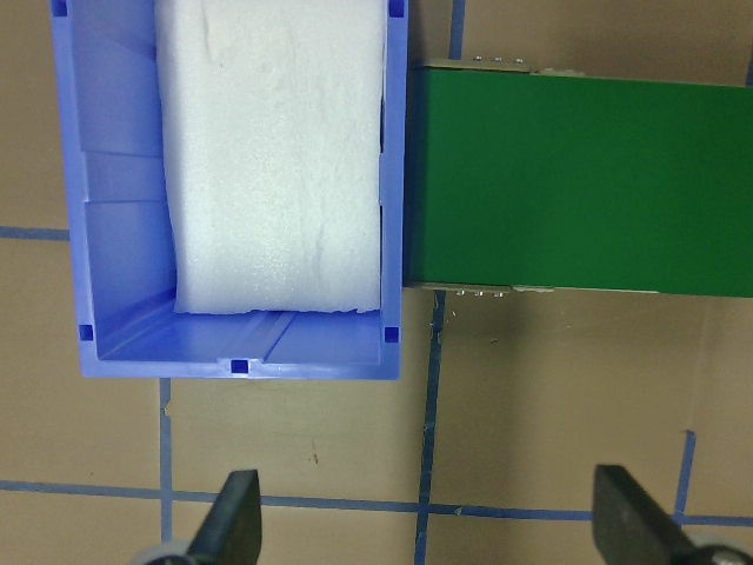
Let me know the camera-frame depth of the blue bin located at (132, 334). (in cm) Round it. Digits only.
38

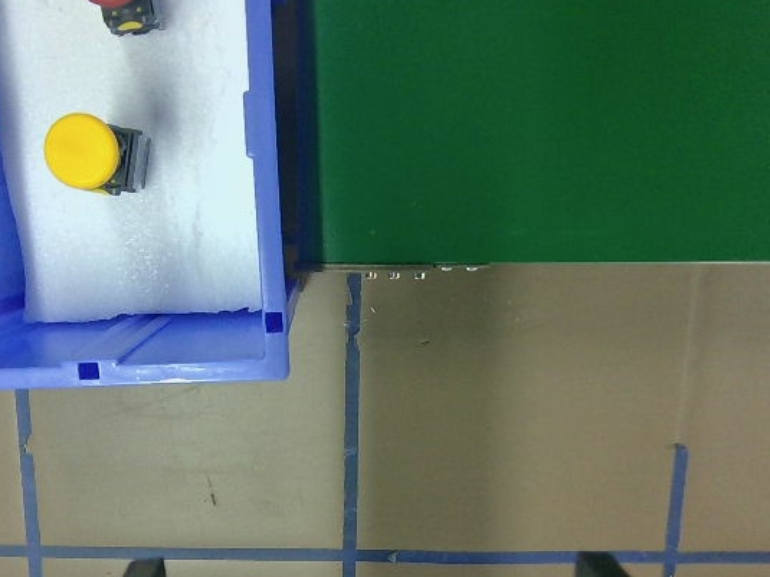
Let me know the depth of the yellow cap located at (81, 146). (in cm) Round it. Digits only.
34

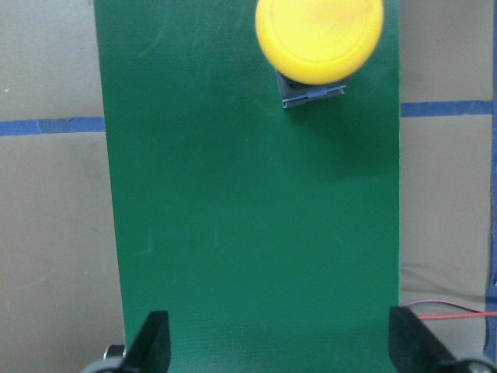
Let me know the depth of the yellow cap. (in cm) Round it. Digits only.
12

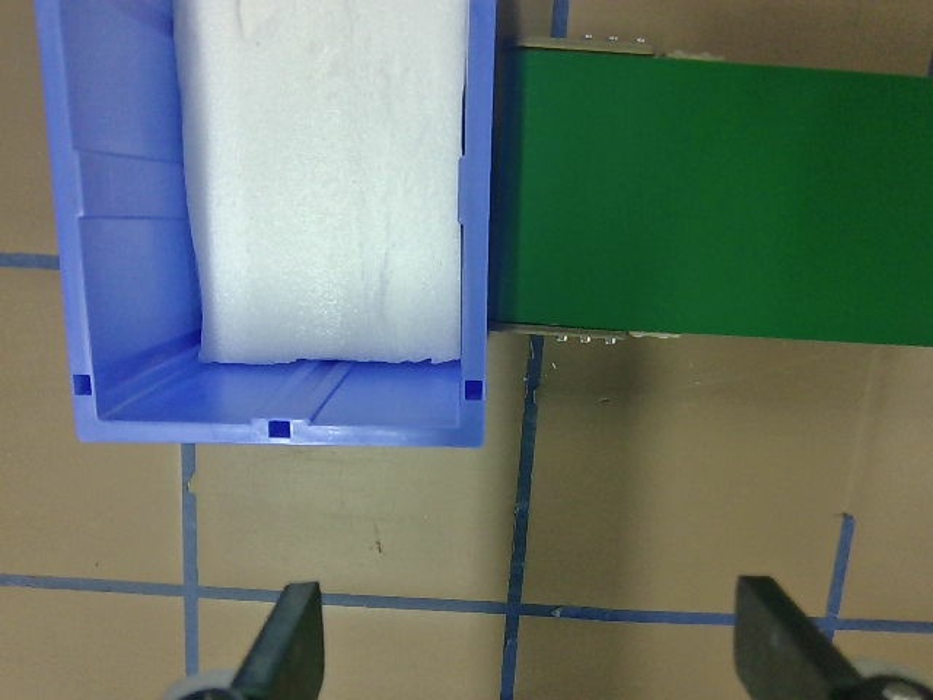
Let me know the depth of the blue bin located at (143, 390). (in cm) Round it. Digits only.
37

